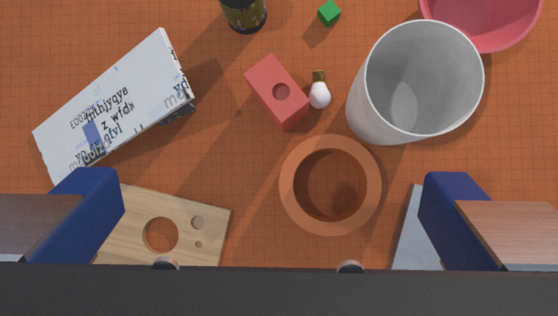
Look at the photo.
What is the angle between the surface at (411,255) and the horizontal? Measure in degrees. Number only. 0
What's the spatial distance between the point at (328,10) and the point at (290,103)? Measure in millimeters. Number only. 137
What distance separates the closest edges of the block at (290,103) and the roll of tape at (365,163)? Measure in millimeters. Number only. 24
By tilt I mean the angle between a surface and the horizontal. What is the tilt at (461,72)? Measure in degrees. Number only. 90
